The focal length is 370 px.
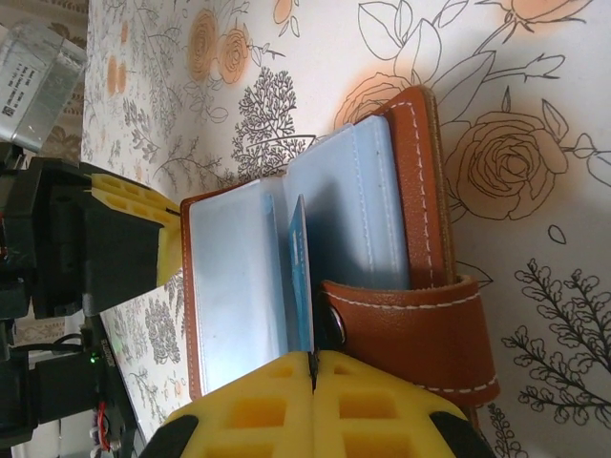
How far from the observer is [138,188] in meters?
0.211

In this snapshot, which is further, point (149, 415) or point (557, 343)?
point (149, 415)

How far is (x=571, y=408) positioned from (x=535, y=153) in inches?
2.23

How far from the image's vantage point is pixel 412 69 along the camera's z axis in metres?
0.108

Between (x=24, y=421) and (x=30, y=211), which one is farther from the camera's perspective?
(x=24, y=421)

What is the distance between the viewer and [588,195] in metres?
0.077

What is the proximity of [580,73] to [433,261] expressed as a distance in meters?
0.050

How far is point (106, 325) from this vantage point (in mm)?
429

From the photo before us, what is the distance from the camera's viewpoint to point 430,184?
0.272 ft

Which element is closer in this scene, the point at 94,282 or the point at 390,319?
the point at 390,319

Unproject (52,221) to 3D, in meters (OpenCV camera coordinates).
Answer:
(-0.112, -0.003, 0.161)

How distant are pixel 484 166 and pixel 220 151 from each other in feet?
0.471

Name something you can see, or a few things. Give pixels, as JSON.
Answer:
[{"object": "bluish credit card", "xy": [301, 277]}]

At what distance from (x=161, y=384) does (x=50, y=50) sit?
238 millimetres

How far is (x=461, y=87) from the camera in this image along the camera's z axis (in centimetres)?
9.7

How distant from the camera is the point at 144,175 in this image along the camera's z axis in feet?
0.987

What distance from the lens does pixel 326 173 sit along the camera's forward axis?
109 mm

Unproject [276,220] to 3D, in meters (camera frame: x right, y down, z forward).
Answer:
(-0.012, -0.003, 0.136)
